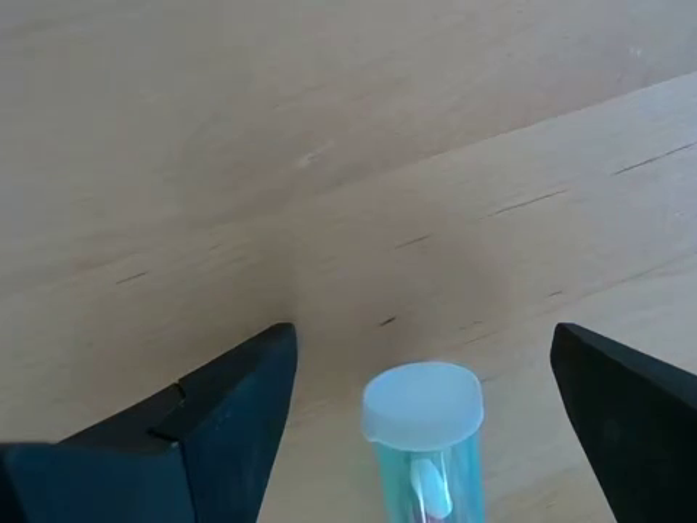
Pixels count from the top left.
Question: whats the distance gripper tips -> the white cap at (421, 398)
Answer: 11 mm

